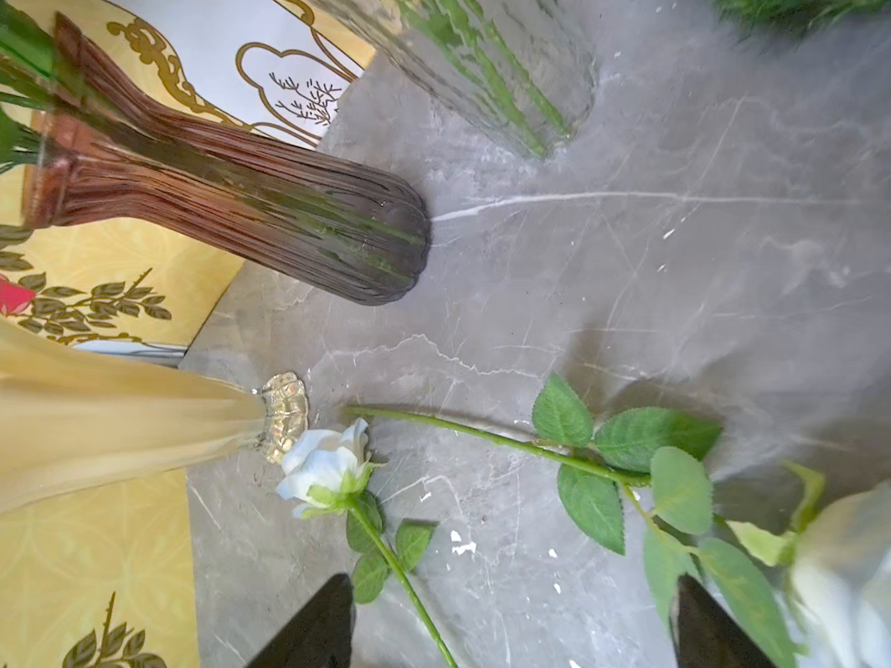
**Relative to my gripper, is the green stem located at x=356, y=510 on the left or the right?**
Left

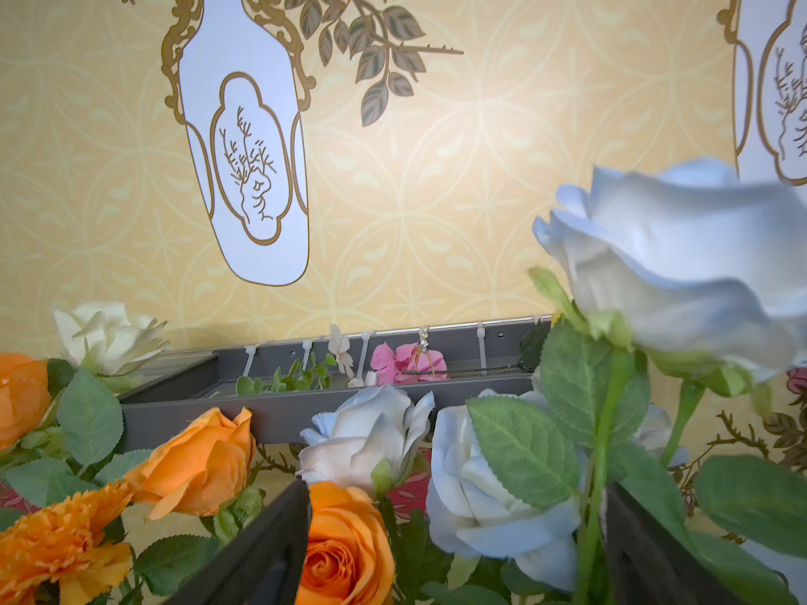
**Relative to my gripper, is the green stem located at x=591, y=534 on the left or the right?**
Right

